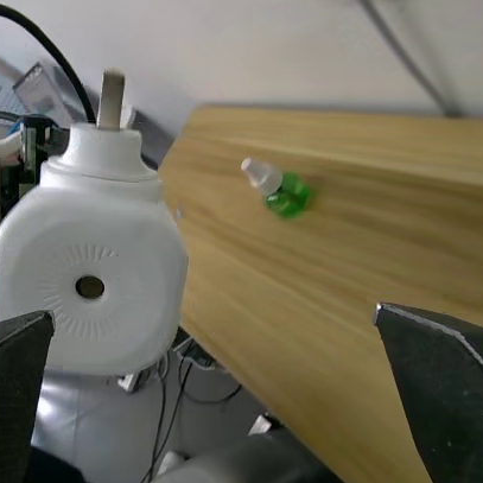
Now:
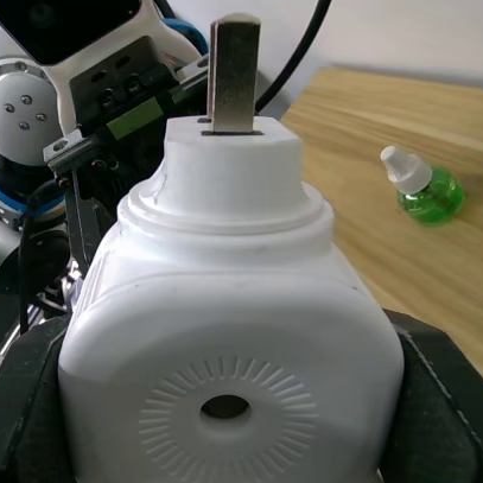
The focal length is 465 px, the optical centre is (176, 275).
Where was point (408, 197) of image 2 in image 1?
[270, 198]
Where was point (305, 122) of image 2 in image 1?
[188, 152]
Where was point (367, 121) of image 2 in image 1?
[235, 145]
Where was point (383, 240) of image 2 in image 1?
[258, 237]
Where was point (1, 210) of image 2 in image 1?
moved
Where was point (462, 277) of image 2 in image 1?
[317, 253]
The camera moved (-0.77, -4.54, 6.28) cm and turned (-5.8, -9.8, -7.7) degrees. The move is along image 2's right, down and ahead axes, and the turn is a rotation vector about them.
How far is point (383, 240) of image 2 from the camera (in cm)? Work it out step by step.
Match in image 1: (258, 237)
Lens distortion: small
With the camera's turn undone = (258, 237) rotated by (5.8, 9.8, 7.7) degrees = (353, 204)
Parallax in y = 204 - 240 = -36 px
Pixels from centre = 204 - 275 = -71 px
Depth = (focal length * move down - pixels from centre * move ahead) / parallax = (465 * (-4.54) - (-71) * 6.28) / (-36) = (-2111.1 - (-445.88)) / (-36) = -1665.22 / (-36) = 46.3 cm
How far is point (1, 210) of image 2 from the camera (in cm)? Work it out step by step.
Match in image 1: it moved, so can't triangulate
Estimated depth: about 29.8 cm
